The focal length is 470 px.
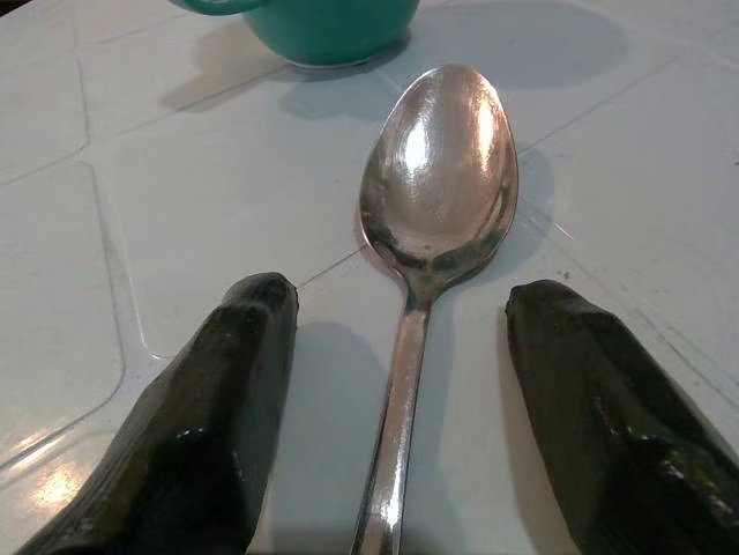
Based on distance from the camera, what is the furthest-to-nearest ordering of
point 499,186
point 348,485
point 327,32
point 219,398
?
point 327,32, point 499,186, point 348,485, point 219,398

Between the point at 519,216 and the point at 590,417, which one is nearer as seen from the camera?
the point at 590,417

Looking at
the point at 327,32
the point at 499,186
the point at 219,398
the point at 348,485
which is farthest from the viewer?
the point at 327,32

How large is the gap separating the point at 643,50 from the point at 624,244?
97 millimetres

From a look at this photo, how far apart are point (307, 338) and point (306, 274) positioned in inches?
0.71

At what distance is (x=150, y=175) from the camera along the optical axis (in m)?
0.148

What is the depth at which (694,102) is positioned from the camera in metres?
0.143

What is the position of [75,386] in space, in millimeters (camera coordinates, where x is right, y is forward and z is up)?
(-65, 102, -25)

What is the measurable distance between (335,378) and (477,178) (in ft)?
0.205

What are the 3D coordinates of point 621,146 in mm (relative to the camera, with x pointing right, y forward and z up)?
(72, 133, 36)

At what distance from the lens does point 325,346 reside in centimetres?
10.4

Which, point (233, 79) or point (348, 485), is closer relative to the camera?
point (348, 485)

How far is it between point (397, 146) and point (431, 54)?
72 mm

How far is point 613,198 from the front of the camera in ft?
0.397

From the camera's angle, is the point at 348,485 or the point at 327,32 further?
the point at 327,32

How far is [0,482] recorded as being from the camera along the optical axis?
91mm

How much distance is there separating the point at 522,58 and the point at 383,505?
0.157m

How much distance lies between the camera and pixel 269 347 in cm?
8.3

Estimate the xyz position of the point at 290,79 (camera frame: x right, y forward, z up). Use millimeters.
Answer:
(-30, 177, 74)

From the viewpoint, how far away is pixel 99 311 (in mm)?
115

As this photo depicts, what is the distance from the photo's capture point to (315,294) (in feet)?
0.371

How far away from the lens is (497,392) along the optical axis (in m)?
0.092

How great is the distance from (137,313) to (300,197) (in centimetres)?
5.3
